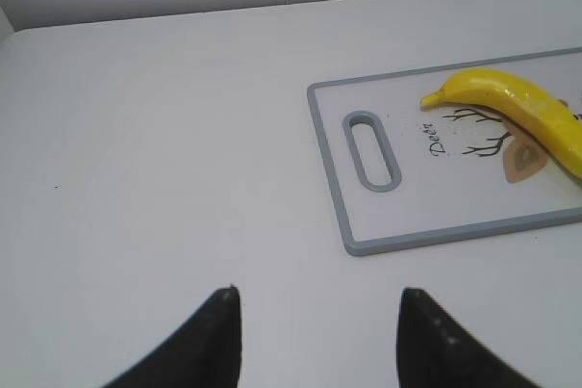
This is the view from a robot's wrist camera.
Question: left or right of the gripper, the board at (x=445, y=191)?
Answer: right

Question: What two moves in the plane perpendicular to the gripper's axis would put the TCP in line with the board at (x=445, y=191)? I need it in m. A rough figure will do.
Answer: right: 0.12, down: 0.07

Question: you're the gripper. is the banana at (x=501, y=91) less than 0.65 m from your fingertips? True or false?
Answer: True

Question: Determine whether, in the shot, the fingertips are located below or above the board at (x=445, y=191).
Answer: Below

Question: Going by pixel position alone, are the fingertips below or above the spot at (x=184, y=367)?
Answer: Above

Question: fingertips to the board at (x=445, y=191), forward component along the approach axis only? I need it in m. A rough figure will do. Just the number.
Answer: 0.31

